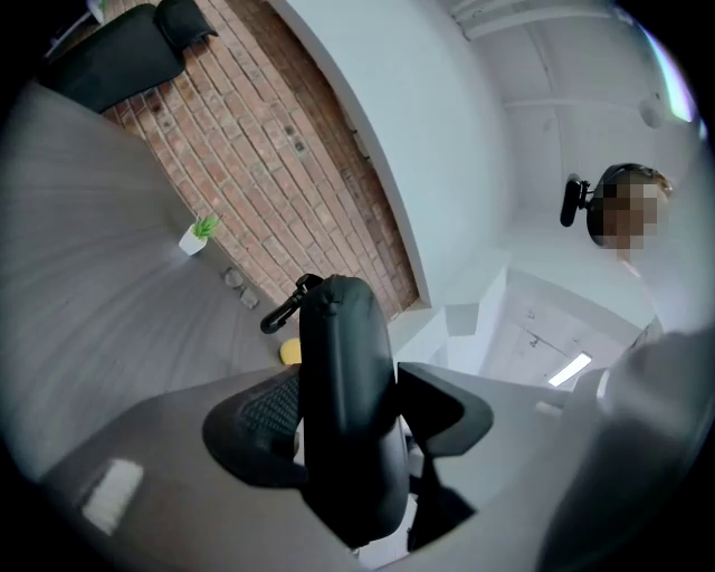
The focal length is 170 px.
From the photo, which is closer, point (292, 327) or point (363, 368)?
point (363, 368)

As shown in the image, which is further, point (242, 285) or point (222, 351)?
point (242, 285)

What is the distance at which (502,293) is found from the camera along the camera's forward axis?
112.6cm

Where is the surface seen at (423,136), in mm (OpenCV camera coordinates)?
(301, -624, 549)

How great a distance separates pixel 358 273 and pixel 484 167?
1.093m

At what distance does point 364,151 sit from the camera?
593 millimetres

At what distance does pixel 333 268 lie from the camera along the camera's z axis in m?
0.754

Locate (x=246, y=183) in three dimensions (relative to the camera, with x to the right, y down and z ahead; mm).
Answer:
(-365, -342, 470)

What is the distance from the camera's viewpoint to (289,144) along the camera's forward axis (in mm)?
479

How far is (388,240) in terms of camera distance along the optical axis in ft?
2.739

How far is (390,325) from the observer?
1070 mm

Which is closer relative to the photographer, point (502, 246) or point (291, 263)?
point (291, 263)

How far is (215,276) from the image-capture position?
362mm

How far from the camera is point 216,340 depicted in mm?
241

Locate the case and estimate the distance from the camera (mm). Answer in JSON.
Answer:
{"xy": [341, 336], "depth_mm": 95}

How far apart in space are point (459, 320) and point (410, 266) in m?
0.536

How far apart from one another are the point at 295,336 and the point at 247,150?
70.0 cm

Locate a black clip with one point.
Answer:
(285, 307)

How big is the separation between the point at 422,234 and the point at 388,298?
16.84 inches
